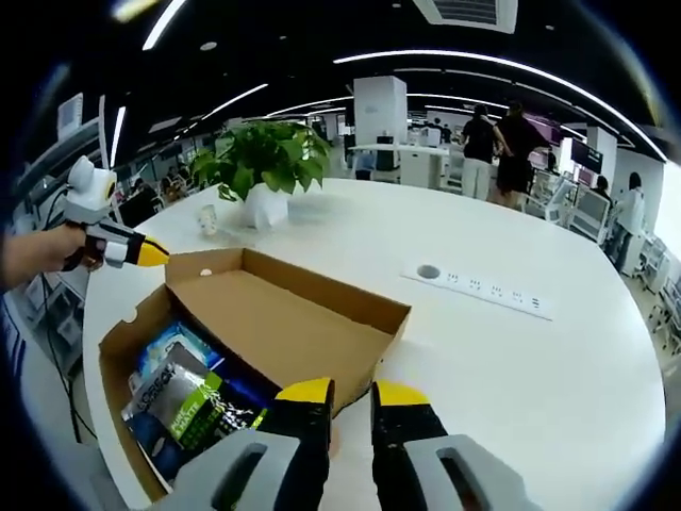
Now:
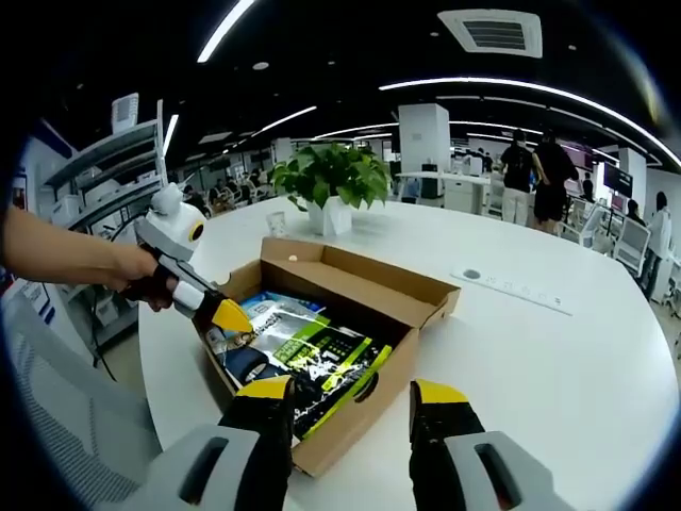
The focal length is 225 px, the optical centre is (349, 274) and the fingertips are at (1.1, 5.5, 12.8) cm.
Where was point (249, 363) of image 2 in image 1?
[151, 435]
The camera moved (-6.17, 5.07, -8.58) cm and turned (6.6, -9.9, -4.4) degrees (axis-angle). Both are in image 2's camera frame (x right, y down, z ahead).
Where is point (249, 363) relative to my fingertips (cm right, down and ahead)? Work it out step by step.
In image 1: (151, 435)
Lens distortion: too large to triangulate
Depth by eye ≈ 19.5 cm
Right of the camera ≈ -9.9 cm
Down from the camera ≈ 8.8 cm
From the fingertips = (right, down, depth) − fingertips = (-9.9, 8.8, 19.5) − (1.1, 5.5, 12.8) = (-11.0, 3.3, 6.7) cm
Between the fingers? no
